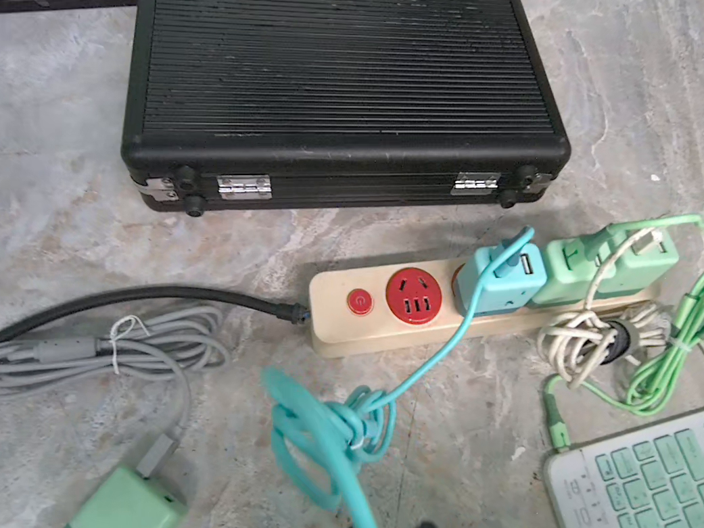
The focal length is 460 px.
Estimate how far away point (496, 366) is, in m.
0.314
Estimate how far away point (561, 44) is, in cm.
46.4
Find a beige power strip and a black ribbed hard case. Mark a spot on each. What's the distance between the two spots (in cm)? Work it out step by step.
Beige power strip: at (358, 325), depth ≈ 28.2 cm
Black ribbed hard case: at (340, 74), depth ≈ 31.4 cm
Difference across the image ≈ 16.0 cm
Depth difference = 31.4 − 28.2 = 3.2 cm
Total distance = √(difference across the image² + depth difference²) = √(16.0² + 3.2²) = 16.3 cm
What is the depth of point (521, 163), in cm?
32.0
